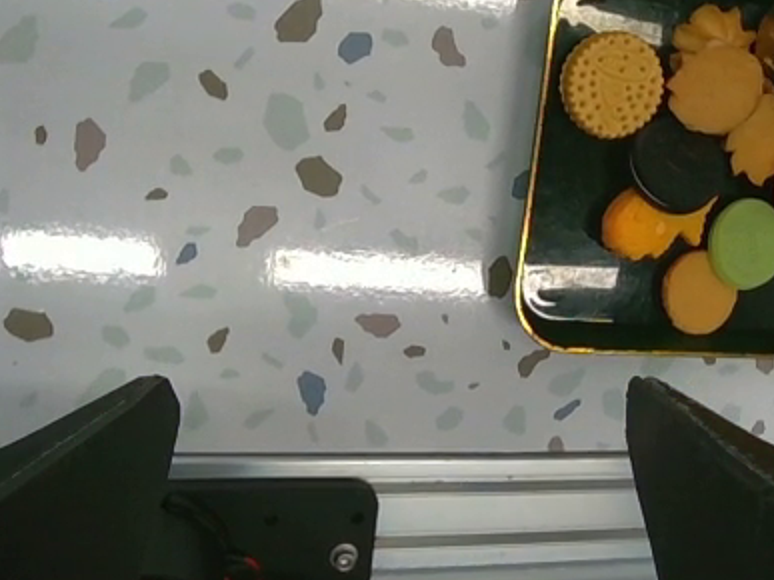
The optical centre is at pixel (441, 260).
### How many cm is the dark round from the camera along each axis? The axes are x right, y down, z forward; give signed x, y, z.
(10.8, -4.3, 35.3)

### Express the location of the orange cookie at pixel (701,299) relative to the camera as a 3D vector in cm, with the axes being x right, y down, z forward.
(13.0, 1.9, 38.8)

